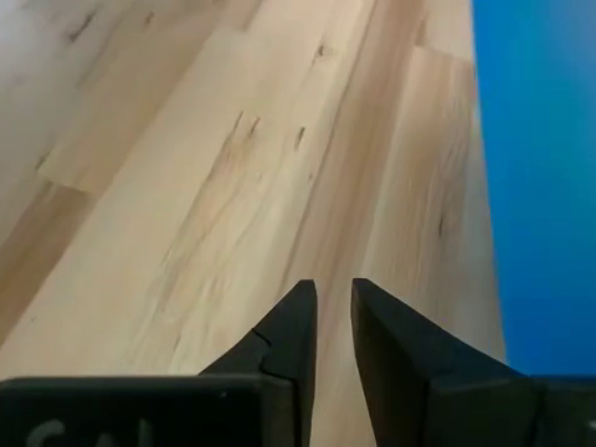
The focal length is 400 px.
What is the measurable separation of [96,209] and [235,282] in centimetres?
7.5

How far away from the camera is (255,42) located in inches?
10.23

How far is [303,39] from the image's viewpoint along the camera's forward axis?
0.27m

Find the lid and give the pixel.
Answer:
(590, 174)

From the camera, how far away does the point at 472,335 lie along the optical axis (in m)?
0.17

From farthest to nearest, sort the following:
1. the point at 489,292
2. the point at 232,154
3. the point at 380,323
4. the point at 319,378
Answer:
the point at 232,154 > the point at 489,292 > the point at 319,378 > the point at 380,323

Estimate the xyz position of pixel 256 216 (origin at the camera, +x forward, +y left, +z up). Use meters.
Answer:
(0.189, 0.020, 0.003)

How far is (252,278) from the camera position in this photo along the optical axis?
0.561ft

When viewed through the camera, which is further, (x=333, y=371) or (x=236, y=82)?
(x=236, y=82)

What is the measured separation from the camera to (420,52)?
0.873 ft

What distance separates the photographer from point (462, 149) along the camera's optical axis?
0.22 m

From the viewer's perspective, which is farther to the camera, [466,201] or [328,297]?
[466,201]

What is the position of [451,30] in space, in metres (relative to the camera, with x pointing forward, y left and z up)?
(0.281, -0.107, 0.135)

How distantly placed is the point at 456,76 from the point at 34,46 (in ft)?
0.86

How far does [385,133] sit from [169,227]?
0.417ft

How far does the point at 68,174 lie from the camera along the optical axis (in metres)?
0.19

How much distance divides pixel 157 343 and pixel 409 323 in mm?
109

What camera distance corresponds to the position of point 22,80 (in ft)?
0.74
